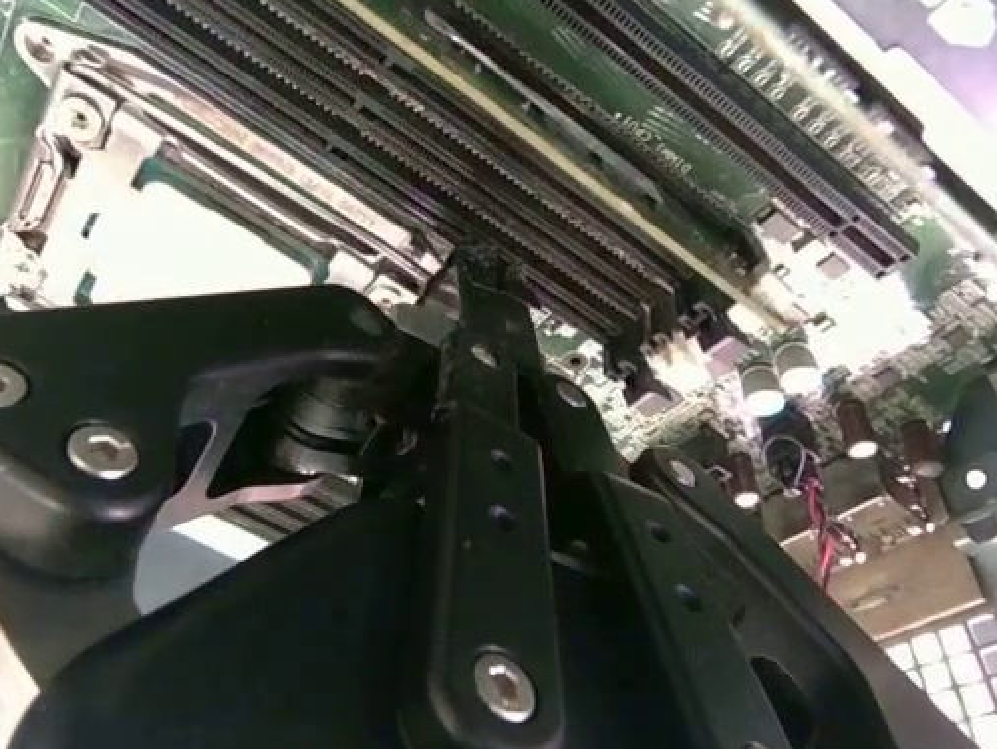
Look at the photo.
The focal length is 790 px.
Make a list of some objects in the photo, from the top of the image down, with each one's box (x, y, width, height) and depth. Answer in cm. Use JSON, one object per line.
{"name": "black capacitor", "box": [834, 397, 46, 62], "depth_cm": 16.7}
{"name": "black capacitor", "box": [900, 419, 45, 60], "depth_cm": 17.3}
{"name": "black capacitor", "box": [727, 451, 34, 58], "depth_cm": 18.4}

